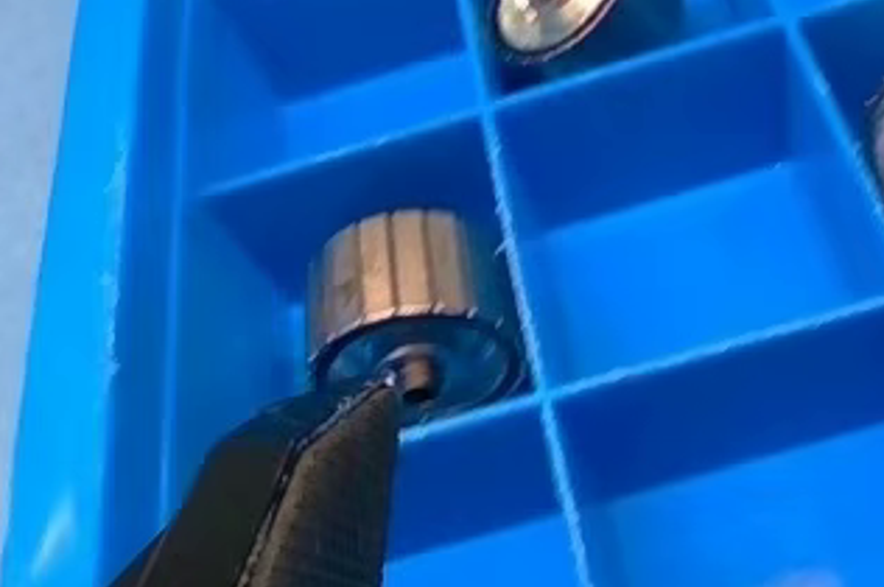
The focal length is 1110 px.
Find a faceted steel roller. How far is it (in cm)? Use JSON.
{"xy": [407, 303], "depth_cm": 16.2}
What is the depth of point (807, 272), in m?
0.191
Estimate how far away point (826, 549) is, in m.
0.164
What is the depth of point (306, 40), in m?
0.228
